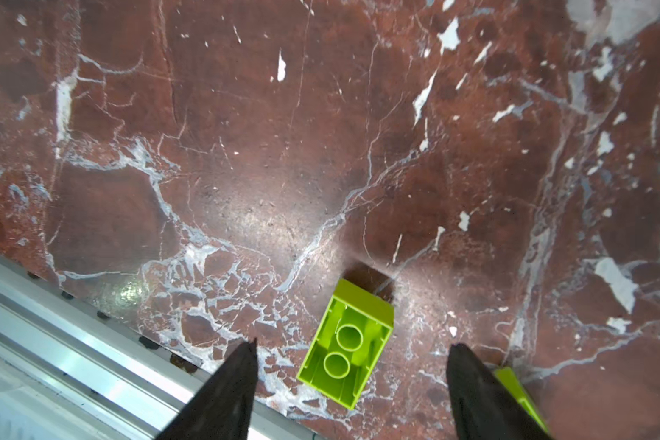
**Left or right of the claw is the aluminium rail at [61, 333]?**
Left

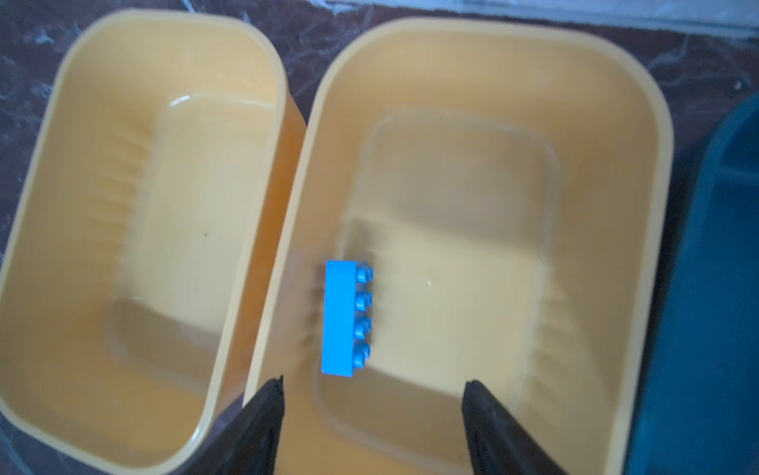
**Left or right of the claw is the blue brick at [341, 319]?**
Left

